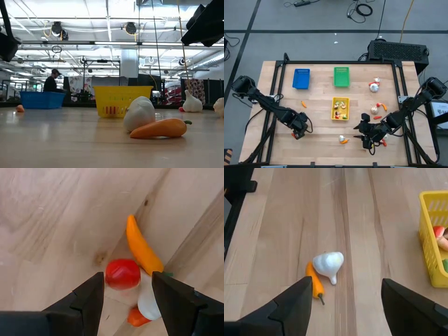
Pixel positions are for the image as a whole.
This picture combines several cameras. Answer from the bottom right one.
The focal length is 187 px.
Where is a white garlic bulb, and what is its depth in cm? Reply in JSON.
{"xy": [327, 265], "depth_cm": 21.5}
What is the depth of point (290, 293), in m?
0.081
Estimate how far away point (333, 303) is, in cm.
22.3
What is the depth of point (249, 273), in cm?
25.6
